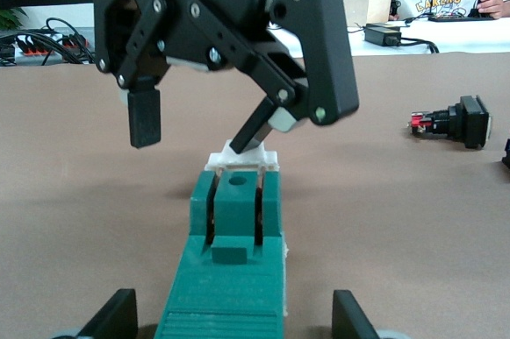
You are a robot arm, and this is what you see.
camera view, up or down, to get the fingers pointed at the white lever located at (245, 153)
up
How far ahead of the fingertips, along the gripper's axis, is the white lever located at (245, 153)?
4.3 cm
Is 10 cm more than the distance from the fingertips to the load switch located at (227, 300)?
yep
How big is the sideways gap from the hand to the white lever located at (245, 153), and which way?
right: 0.4 cm
